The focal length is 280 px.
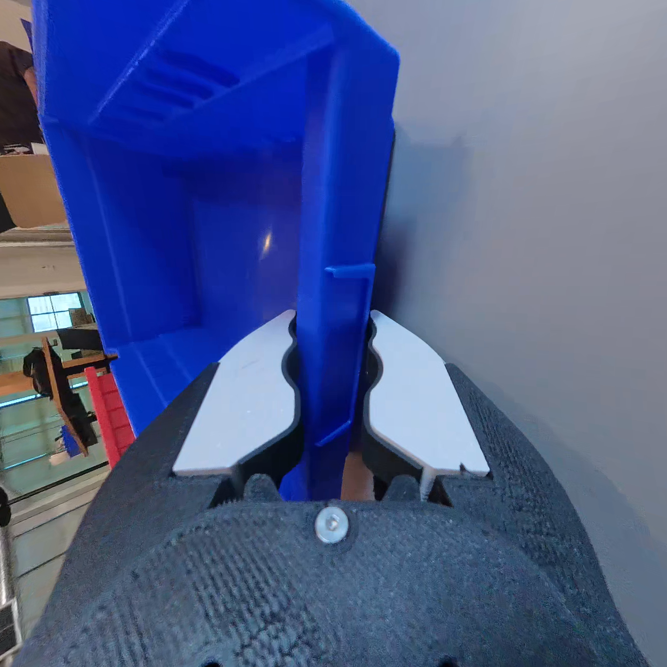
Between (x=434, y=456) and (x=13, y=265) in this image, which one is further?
(x=13, y=265)

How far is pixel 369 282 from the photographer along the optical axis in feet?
0.35

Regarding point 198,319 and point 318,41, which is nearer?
point 318,41

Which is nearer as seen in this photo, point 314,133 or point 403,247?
point 314,133

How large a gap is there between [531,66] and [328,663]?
0.14 meters

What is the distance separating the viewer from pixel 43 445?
497.0 cm

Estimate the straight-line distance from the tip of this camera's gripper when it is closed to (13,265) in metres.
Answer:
5.61

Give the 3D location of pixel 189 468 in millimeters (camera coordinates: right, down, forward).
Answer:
(-32, 30, 63)

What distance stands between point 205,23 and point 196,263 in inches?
10.20

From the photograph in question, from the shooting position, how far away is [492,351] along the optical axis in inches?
4.23

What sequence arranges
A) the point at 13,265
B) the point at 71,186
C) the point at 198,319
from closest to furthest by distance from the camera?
the point at 71,186 < the point at 198,319 < the point at 13,265

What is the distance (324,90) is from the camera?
7.7cm

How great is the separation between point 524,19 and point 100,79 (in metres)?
0.18

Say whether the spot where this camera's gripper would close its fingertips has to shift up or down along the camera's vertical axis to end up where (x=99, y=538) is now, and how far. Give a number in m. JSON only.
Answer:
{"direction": "down", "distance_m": 0.046}

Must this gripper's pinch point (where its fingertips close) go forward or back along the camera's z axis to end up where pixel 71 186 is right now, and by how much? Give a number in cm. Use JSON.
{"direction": "forward", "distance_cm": 9.4}

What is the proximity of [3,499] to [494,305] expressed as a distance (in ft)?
15.67

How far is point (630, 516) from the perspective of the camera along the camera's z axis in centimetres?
8.7

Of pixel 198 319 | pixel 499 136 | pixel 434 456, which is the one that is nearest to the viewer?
pixel 434 456

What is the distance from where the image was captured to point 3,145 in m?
1.40

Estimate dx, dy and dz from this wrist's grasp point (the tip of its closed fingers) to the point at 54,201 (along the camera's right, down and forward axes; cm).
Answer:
(-139.7, -65.2, 125.9)

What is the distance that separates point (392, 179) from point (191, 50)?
0.277 feet

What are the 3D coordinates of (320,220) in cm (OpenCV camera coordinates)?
(-0.4, -3.6, 8.9)

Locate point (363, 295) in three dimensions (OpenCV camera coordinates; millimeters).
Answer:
(12, -15, 109)

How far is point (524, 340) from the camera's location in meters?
0.10

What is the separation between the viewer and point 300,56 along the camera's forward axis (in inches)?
3.30

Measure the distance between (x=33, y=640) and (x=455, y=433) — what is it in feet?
0.27

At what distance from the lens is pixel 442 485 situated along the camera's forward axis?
0.06 metres
